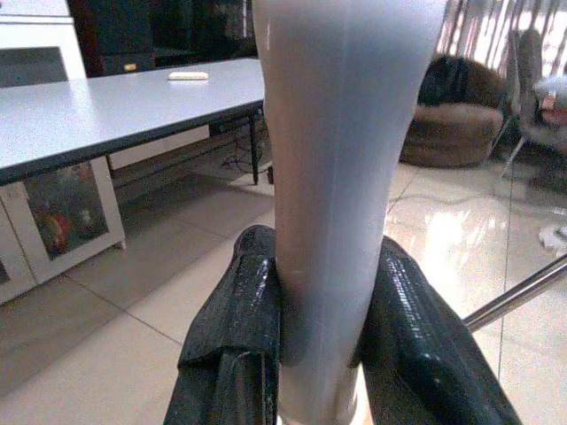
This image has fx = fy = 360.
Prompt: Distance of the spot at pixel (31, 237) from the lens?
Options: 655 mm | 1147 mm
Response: 1147 mm

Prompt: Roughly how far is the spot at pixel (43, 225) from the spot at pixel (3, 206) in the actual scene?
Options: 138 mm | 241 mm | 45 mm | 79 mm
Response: 138 mm

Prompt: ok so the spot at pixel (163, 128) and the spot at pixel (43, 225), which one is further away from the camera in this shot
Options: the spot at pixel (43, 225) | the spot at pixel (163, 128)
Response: the spot at pixel (43, 225)

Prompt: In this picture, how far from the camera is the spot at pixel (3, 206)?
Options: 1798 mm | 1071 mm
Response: 1071 mm

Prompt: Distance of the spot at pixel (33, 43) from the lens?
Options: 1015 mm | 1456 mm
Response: 1015 mm

